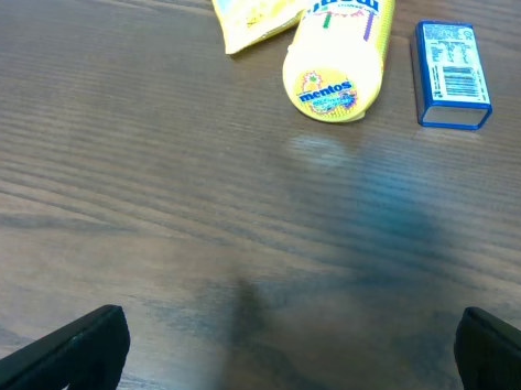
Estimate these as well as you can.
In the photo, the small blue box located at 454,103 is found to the right of the gripper.
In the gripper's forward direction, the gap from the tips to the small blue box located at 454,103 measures 14.3 centimetres.
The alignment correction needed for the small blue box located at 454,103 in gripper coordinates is 9.8 centimetres to the right and 3.1 centimetres up.
